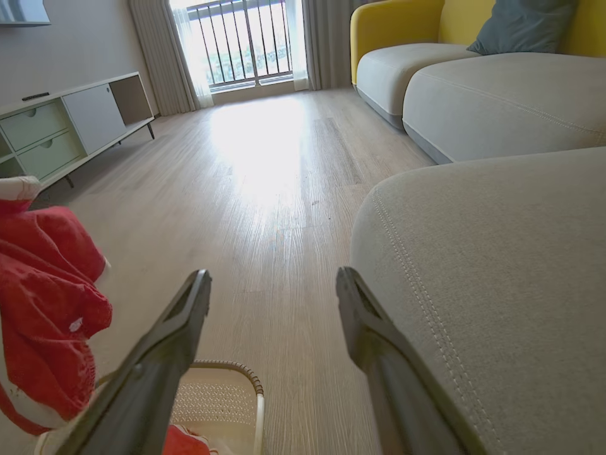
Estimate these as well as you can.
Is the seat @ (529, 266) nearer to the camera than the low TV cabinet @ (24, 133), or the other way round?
The seat, I think.

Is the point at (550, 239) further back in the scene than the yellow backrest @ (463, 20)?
nope

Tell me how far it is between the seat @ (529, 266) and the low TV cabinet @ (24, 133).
Somewhere around 1.73 m.

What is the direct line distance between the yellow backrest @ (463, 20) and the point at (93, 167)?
roughly 2.52 m

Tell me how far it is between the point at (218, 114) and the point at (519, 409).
About 3.01 m.

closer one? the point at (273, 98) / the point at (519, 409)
The point at (519, 409), by the look of it.

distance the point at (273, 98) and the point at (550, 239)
Roughly 3.13 m in a straight line.

